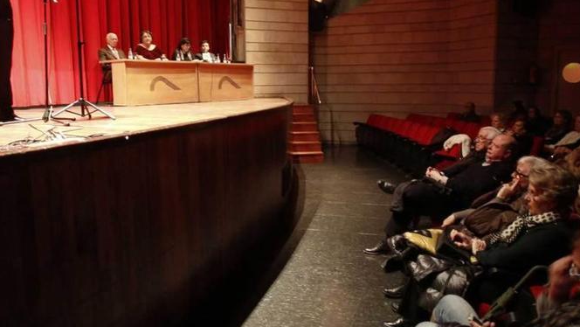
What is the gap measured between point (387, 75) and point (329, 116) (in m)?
1.62

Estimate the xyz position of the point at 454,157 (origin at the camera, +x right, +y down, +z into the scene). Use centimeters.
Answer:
(180, -7, 501)

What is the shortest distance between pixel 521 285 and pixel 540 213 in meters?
0.36

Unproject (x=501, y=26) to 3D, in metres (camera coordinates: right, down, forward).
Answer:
(3.86, -2.50, 8.27)

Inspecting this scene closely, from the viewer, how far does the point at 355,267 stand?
3.30 meters

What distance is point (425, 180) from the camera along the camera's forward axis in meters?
3.55

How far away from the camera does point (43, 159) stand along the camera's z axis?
1.49 metres

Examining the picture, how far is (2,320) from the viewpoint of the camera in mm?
1369

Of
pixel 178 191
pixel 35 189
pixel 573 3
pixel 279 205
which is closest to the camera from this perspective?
pixel 35 189

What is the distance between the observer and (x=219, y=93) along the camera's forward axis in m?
6.82

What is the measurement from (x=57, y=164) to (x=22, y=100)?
15.7 feet

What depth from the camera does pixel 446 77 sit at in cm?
956

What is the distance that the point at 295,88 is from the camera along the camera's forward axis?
9.42 m

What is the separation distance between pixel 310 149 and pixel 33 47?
14.8 ft

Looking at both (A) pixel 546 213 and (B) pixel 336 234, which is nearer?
(A) pixel 546 213

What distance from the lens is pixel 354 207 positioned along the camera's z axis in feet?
15.9

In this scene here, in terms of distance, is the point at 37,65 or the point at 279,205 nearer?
the point at 279,205

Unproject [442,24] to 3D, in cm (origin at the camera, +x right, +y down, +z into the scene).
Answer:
(320, -291, 948)

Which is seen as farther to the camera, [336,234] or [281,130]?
[281,130]

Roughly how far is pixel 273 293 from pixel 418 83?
26.1ft

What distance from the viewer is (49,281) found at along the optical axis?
60.6 inches

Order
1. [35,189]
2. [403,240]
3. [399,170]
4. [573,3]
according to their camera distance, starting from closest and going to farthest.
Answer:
1. [35,189]
2. [403,240]
3. [399,170]
4. [573,3]

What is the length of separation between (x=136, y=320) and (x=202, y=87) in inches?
187
